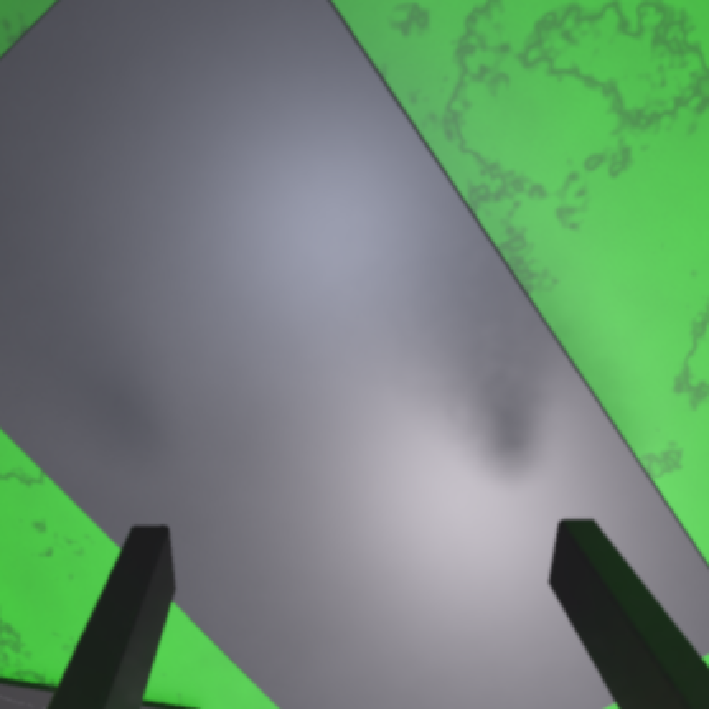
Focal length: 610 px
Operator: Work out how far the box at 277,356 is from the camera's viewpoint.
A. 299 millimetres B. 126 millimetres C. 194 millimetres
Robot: B
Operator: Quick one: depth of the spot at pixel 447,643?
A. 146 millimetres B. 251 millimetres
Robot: A
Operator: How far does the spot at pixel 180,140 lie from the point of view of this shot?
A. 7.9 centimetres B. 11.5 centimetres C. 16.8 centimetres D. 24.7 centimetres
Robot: B
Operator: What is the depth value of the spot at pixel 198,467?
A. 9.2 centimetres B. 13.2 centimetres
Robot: B
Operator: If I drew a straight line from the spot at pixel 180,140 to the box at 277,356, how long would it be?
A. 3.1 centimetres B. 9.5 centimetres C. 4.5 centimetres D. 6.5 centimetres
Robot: C
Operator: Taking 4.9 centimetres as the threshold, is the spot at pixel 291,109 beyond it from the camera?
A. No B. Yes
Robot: B
